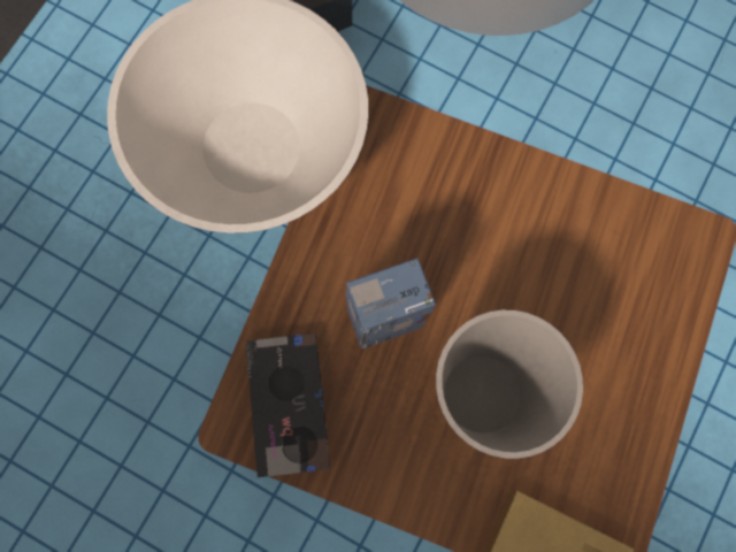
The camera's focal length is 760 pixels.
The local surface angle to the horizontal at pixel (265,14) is 68 degrees.
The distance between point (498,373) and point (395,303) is 11.2 cm.
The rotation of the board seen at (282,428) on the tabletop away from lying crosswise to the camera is 83 degrees.
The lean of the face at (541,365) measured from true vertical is 8 degrees.
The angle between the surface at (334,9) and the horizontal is 90 degrees.
